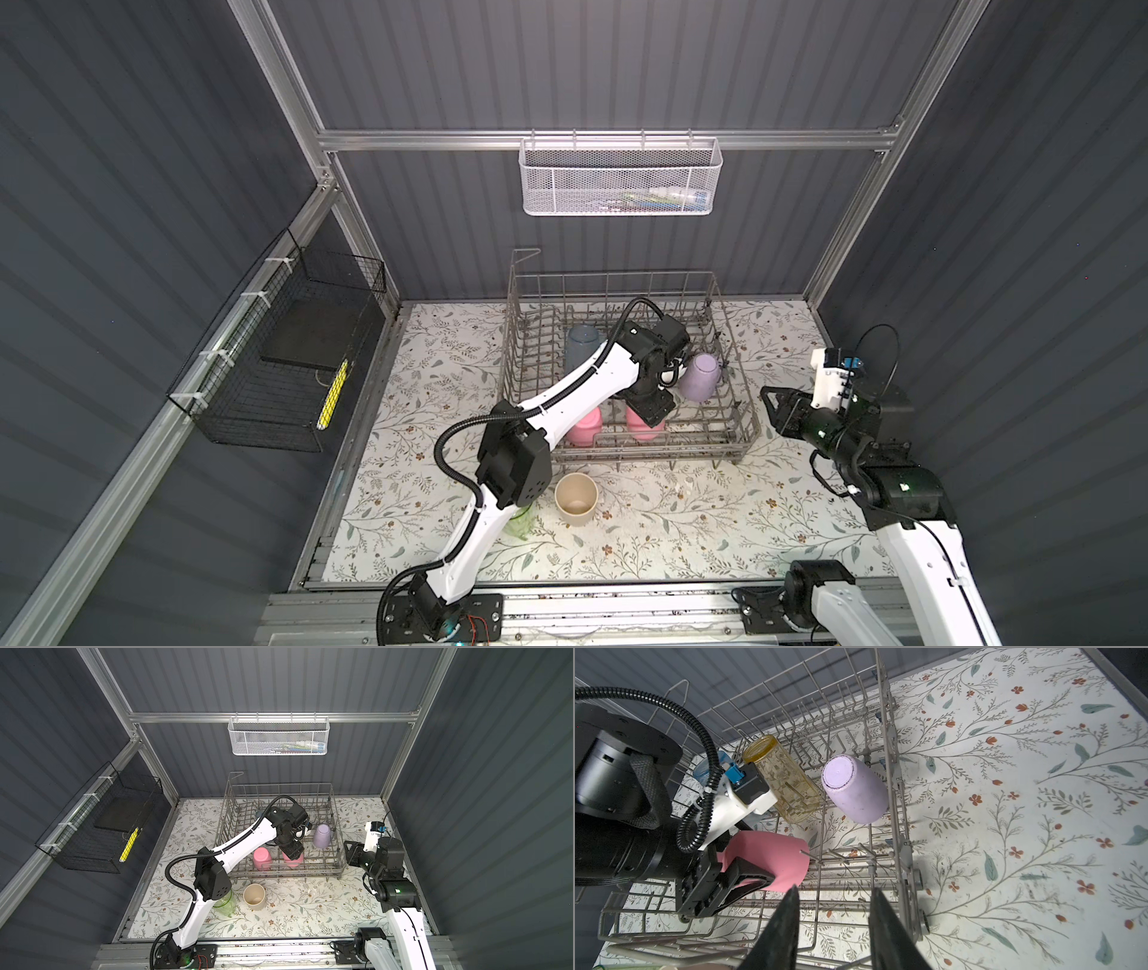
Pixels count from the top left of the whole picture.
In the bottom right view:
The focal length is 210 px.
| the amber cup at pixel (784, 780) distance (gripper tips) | 26.9 centimeters |
